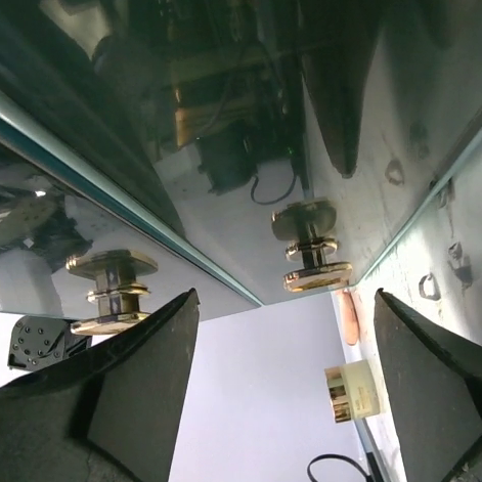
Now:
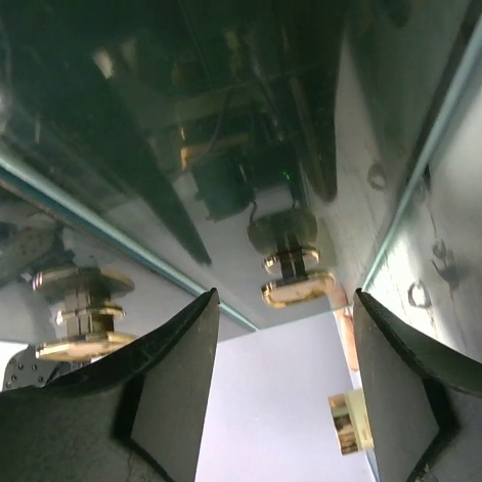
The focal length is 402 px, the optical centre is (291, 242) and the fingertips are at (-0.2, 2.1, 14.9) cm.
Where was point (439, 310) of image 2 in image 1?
[449, 303]
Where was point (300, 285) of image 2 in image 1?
[321, 275]
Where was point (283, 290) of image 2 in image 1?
[304, 279]
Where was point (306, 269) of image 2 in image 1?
[326, 260]
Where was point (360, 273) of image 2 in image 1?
[367, 258]
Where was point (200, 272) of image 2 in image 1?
[214, 251]
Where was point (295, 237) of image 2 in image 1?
[315, 228]
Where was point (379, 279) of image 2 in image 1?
[385, 265]
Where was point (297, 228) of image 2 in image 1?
[318, 219]
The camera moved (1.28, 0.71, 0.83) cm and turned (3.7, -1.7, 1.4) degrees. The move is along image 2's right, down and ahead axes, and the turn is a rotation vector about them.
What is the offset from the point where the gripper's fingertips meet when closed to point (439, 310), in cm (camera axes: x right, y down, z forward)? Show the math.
In image 1: (449, 303)
Lens distortion: small
Without the rotation = (449, 303) rotated by (-3.7, 1.7, -1.4) degrees = (467, 327)
Parallax in x = 467 - 439 = 28 px
Pixels from centre = 467 - 291 = 176 px
Depth = (focal length × move right - pixels from centre × move ahead) / parallax = (402 × 1.28 - 176 × 0.83) / 28 = (514.56 - 146.08) / 28 = 368.48 / 28 = 13.2 cm
Right of the camera = (x - centre x) × depth / focal length = (439 - 291) × 13.2 / 402 = 4.9 cm
Down from the camera = (y - centre y) × depth / focal length = (310 - 242) × 13.2 / 402 = 2.2 cm
From the fingertips = (right, down, depth) - fingertips = (4.9, 2.2, 13.2) - (-0.2, 2.1, 14.9) = (5.1, 0.1, -1.7) cm
Would the fingertips close on that exact spot? no
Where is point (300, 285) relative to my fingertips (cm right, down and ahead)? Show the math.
In image 1: (321, 275)
Lens distortion: small
Without the rotation = (321, 275) rotated by (-3.7, 1.7, -1.4) degrees = (334, 301)
Parallax in x = 334 - 300 = 34 px
Pixels from centre = 334 - 291 = 43 px
Depth = (focal length × move right - pixels from centre × move ahead) / parallax = (402 × 1.28 - 43 × 0.83) / 34 = (514.56 - 35.69) / 34 = 478.87 / 34 = 14.1 cm
Right of the camera = (x - centre x) × depth / focal length = (300 - 291) × 14.1 / 402 = 0.3 cm
Down from the camera = (y - centre y) × depth / focal length = (285 - 242) × 14.1 / 402 = 1.5 cm
From the fingertips = (right, down, depth) - fingertips = (0.3, 1.5, 14.1) - (-0.2, 2.1, 14.9) = (0.5, -0.6, -0.8) cm
Would the fingertips close on that exact spot? yes
